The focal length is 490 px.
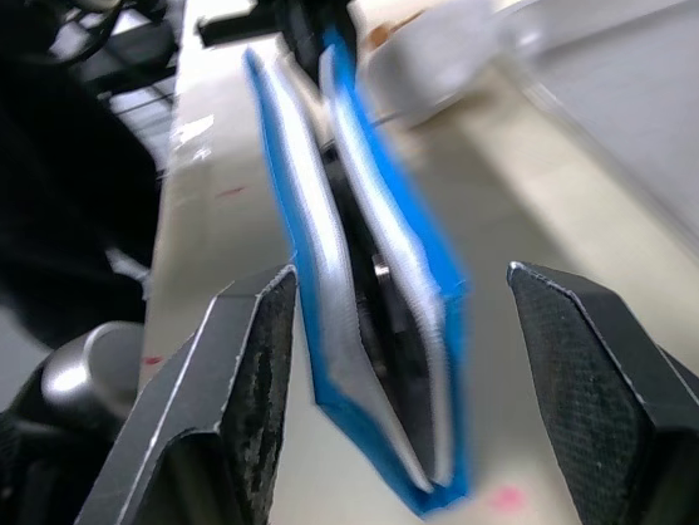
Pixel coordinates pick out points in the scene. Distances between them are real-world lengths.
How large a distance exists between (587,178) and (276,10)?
0.548 feet

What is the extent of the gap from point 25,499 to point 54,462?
0.097ft

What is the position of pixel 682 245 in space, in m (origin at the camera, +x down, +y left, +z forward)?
(-0.006, -0.128, 0.186)

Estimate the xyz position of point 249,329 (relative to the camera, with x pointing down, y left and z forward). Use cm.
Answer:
(0.9, 1.4, 6.9)

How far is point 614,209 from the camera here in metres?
0.207

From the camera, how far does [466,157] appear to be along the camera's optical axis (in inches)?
10.00

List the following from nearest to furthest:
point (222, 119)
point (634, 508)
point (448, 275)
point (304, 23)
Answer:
point (634, 508) → point (448, 275) → point (304, 23) → point (222, 119)

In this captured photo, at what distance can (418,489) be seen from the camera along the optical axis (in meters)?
0.121

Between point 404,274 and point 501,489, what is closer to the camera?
point 404,274

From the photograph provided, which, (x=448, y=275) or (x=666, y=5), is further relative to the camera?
(x=666, y=5)

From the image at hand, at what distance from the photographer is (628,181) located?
0.710 ft

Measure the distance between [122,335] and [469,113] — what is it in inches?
12.48

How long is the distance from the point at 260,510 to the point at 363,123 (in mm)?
109

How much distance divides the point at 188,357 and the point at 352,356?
4.8 cm

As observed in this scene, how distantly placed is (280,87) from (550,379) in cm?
13.5

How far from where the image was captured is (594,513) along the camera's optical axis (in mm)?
69

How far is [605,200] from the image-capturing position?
0.695 ft

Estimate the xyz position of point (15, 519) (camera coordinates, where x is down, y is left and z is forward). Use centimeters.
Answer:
(13.7, 17.9, 26.9)

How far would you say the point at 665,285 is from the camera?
17.6cm

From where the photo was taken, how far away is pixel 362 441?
4.32 inches

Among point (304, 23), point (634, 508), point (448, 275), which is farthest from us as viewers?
point (304, 23)

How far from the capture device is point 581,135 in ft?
0.806
